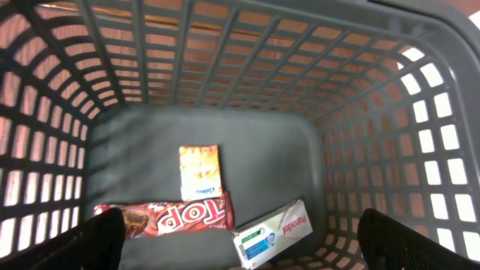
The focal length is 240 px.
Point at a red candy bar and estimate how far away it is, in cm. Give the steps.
Pixel: (154, 218)
Edges: (162, 202), (165, 233)
Apparent size = √((165 − 162)² + (233 − 202)²) = 31 px
Real size ≈ 3.9 cm
Distance = focal length × real size / apparent size = 240 × 3.9 / 31 = 30.2 cm
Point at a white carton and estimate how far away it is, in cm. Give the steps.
Pixel: (271, 233)
Edges: (264, 217), (281, 250)
Apparent size = √((281 − 264)² + (250 − 217)²) = 37 px
Real size ≈ 5.2 cm
Distance = focal length × real size / apparent size = 240 × 5.2 / 37 = 33.7 cm
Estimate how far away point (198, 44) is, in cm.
22.7
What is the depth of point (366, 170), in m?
0.340
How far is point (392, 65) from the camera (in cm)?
28.6
